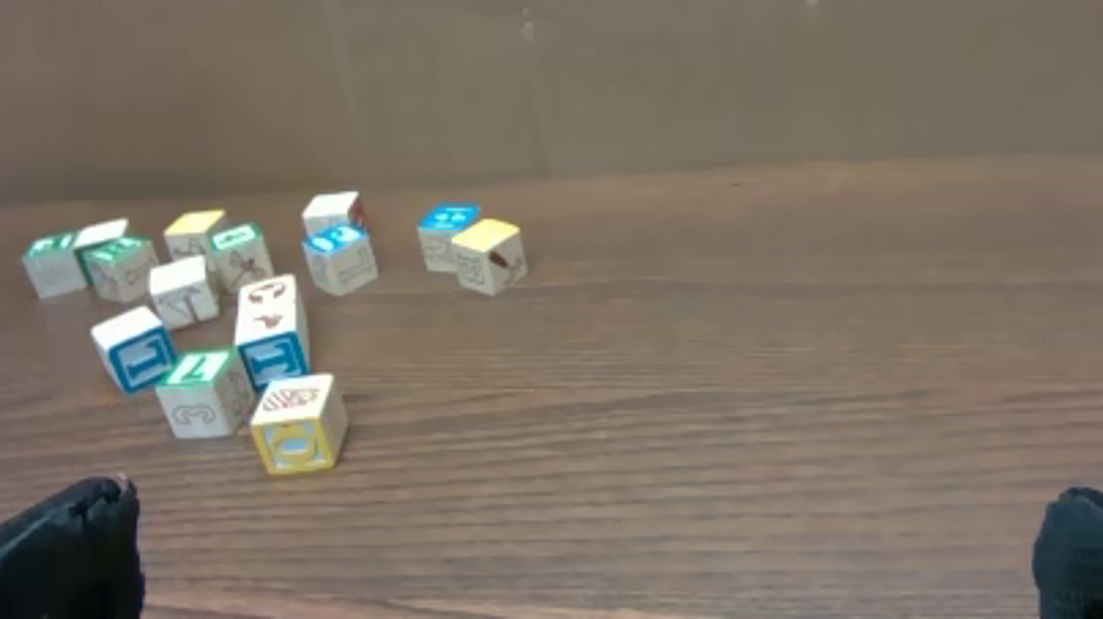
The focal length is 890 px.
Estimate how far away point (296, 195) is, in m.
0.688
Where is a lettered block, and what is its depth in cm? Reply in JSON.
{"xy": [272, 335], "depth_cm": 44.1}
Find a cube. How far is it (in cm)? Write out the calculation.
Position in the image: (203, 390)
Endpoints: (205, 351), (205, 436)
Span in pixels = 436 - 351 = 85 px
Actual span ≈ 4.0 cm
Distance = focal length * actual span / span in pixels = 890 * 4.0 / 85 = 41.9 cm
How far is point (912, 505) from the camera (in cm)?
32.9
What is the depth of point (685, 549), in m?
0.326
